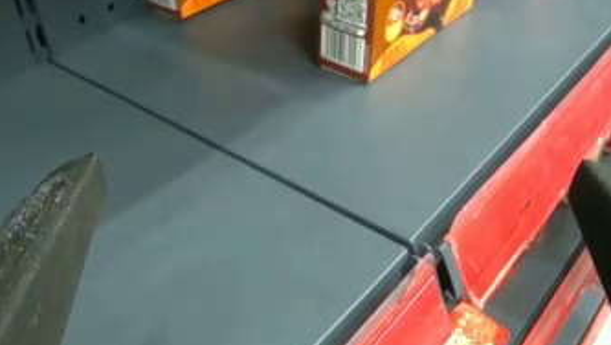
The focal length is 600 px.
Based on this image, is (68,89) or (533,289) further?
(533,289)

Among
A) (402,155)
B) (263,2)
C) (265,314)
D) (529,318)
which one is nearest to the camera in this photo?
(265,314)

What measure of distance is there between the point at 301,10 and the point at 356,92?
0.115 metres

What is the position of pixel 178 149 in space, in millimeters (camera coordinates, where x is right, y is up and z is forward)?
(-63, 11, 296)

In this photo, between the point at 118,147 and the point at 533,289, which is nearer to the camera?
the point at 118,147

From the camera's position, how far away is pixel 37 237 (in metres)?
0.093

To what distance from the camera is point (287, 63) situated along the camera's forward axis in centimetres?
36.2

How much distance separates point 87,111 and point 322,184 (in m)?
0.142

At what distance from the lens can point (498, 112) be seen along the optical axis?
0.316 m

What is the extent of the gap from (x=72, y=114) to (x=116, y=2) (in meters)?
0.111

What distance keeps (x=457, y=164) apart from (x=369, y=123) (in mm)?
52

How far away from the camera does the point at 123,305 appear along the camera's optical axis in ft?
0.712

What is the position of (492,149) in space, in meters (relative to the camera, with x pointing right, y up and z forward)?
(0.089, 0.010, 0.291)

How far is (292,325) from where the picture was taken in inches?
8.25

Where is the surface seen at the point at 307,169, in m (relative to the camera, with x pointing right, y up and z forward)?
(0.000, 0.000, 0.281)

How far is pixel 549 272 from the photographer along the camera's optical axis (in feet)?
2.468

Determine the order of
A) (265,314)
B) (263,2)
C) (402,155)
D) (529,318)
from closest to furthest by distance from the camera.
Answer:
(265,314) → (402,155) → (263,2) → (529,318)

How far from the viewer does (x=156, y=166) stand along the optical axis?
285 mm

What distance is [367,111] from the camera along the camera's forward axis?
32.1 cm

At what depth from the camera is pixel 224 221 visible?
0.254 meters

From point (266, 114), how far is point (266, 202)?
7.1 cm

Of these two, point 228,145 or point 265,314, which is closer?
point 265,314

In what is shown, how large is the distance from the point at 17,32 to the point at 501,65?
283 mm
